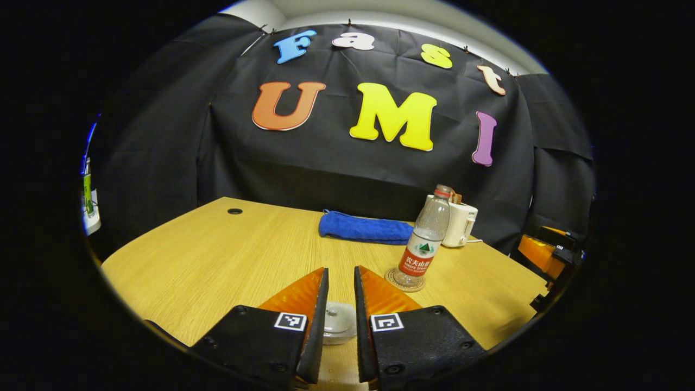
camera range to the surface at (423, 284) - 0.28 m
the folded blue towel seen at (364, 228) observed depth - 0.50 m
the round coaster seen at (418, 287) distance from lens - 0.27 m
which nearer the surface at (284, 319) vs the surface at (209, 249) - The surface at (284, 319)
camera-to-surface at (242, 202) distance - 0.60 m
the surface at (281, 296) or the surface at (389, 318) in front - The surface at (389, 318)
